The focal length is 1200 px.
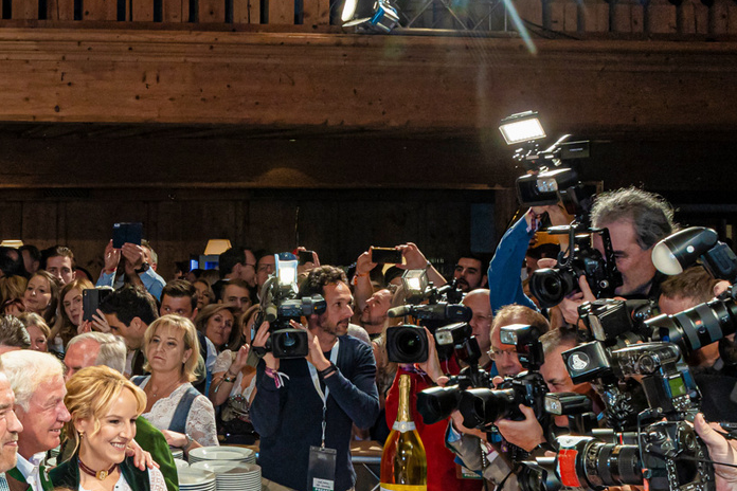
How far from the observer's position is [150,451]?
3667 mm

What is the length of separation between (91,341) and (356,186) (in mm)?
6404

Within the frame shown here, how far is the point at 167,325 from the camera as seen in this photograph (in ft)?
15.1

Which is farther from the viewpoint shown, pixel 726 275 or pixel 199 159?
pixel 199 159

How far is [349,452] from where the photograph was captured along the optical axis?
16.6ft

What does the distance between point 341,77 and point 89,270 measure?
10.4ft

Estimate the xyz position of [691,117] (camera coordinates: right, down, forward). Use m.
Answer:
(2.29, -0.90, 9.21)

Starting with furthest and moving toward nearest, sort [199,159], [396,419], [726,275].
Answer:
[199,159], [396,419], [726,275]

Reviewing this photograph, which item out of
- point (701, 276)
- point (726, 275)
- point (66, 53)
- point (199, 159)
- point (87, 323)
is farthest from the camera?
point (199, 159)

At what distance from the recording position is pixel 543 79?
8956mm

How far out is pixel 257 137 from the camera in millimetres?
10116

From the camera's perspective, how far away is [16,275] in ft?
27.6

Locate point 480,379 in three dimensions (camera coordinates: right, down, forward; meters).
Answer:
(0.25, 0.31, 2.80)

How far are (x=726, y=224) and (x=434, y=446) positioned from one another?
26.8 feet

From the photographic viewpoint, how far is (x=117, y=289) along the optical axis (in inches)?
239

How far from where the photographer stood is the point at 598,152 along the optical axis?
1149cm

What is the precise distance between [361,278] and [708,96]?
3.55m

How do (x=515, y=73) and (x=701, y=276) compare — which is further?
(x=515, y=73)

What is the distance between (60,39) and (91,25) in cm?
23

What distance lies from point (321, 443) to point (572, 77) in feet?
15.8

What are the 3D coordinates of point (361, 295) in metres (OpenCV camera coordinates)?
(-0.05, 0.30, 7.08)

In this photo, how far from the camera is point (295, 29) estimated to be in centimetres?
831

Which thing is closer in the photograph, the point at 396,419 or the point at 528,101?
the point at 396,419
